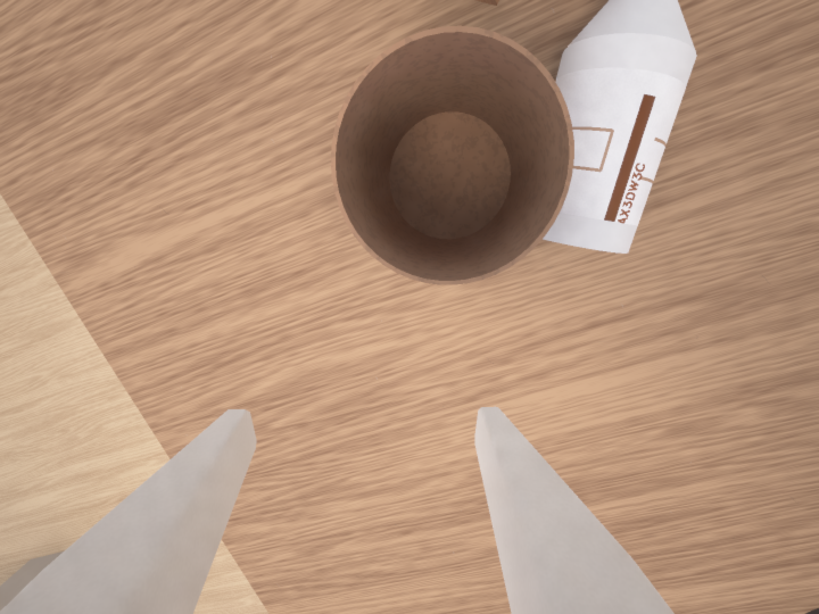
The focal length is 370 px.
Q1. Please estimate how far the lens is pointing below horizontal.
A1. 72 degrees.

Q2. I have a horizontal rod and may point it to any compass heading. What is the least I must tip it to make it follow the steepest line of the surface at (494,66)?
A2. 90 degrees.

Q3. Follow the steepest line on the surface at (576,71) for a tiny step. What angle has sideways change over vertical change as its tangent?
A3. 31 degrees.

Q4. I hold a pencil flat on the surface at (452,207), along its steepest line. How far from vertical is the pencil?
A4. 90 degrees.

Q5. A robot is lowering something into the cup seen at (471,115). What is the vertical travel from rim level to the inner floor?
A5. 11.8 cm.

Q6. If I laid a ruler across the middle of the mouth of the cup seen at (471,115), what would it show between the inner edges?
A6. 7.9 cm.

